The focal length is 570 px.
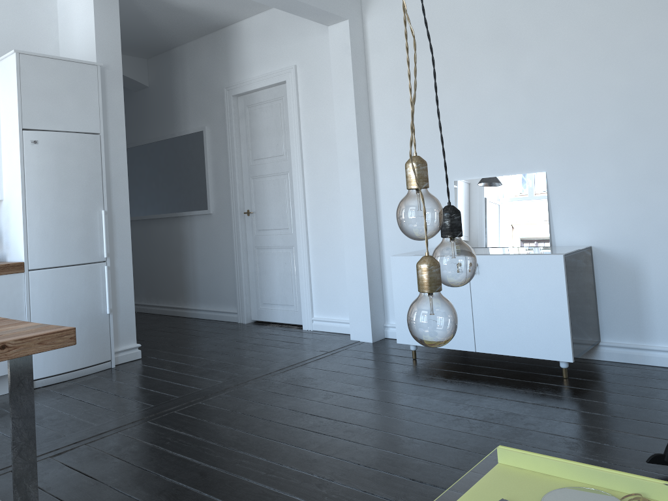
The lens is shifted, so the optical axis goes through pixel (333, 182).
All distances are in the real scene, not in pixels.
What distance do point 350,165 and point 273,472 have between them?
2738 mm

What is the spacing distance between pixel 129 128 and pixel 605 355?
233 inches

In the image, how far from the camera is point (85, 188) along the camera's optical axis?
4.35 meters

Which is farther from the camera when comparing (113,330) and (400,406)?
(113,330)

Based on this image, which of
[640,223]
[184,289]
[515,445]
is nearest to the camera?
[515,445]

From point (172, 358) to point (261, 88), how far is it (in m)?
2.67

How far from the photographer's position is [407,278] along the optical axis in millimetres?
3975

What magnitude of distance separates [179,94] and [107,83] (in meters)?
1.96

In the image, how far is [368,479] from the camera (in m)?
2.28

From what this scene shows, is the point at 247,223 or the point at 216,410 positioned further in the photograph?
the point at 247,223

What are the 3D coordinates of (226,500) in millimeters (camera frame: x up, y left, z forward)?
(-1217, 411, 2199)

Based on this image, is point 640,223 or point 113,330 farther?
point 113,330

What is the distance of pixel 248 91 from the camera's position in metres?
5.83

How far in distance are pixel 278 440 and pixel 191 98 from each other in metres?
4.51

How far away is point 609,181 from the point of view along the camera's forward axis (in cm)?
366

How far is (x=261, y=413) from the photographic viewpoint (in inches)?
124

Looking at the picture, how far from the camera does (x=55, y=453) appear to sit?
277cm

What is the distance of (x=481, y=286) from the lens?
3.62 metres

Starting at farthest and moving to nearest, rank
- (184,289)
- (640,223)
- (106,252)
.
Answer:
1. (184,289)
2. (106,252)
3. (640,223)

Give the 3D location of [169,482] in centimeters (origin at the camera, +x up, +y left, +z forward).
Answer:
(-125, 68, 239)

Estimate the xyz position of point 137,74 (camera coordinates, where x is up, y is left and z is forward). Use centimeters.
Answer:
(129, 236, 691)

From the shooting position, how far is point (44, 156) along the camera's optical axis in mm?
4133

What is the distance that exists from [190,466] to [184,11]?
14.0ft
